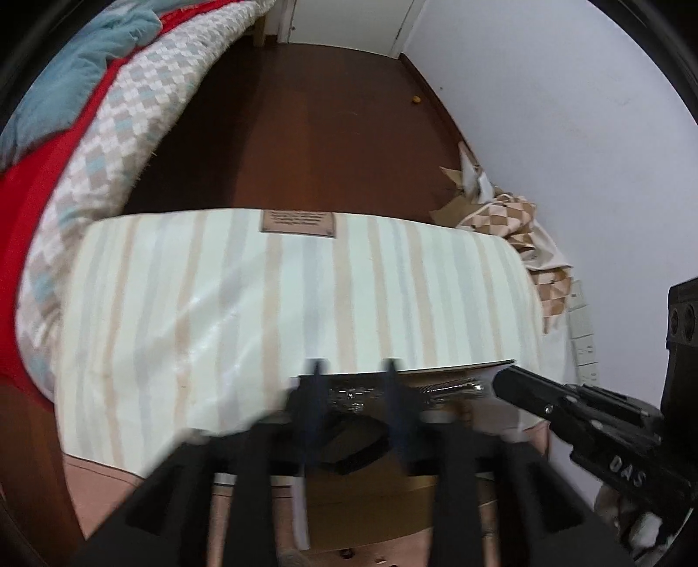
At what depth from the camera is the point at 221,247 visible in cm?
22.7

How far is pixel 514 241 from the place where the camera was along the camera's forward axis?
0.603m

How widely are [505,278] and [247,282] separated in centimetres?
30.0

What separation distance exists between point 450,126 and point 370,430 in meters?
1.468

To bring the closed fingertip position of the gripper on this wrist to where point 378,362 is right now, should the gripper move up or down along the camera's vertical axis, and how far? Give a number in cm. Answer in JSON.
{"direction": "down", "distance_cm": 2.4}

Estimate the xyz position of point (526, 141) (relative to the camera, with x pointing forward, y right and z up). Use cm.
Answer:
(71.9, 65.8, 58.2)

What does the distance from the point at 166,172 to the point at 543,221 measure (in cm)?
133.4

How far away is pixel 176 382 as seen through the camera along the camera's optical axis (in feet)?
0.587

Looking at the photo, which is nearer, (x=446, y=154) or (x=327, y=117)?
(x=327, y=117)

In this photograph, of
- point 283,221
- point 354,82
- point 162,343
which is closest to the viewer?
point 162,343

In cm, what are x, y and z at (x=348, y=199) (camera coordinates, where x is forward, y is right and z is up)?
(85.3, -1.0, 32.3)

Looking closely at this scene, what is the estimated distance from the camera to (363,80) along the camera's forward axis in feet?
3.920

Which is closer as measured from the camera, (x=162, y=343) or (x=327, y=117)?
(x=162, y=343)

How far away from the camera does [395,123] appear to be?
108.5cm

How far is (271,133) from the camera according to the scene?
87.2 cm

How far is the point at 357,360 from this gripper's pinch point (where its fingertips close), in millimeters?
100

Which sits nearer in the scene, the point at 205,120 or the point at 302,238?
the point at 302,238

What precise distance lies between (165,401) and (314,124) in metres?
1.116

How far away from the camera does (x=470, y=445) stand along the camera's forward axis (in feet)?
0.213

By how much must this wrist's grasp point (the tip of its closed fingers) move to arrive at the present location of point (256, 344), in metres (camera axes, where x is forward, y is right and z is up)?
(0.078, -0.078, -0.005)

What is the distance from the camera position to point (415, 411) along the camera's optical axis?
0.087m

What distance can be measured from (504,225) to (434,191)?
0.478 metres

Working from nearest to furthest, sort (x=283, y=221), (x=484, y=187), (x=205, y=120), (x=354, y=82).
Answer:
(x=283, y=221), (x=484, y=187), (x=205, y=120), (x=354, y=82)

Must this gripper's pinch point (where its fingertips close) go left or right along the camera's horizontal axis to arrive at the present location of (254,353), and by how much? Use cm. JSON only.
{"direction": "left", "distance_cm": 7.9}

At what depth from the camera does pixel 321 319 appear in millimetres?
230

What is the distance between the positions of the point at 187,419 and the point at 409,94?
1.769 meters

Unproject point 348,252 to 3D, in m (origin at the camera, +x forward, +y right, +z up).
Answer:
(0.258, -0.002, 0.042)
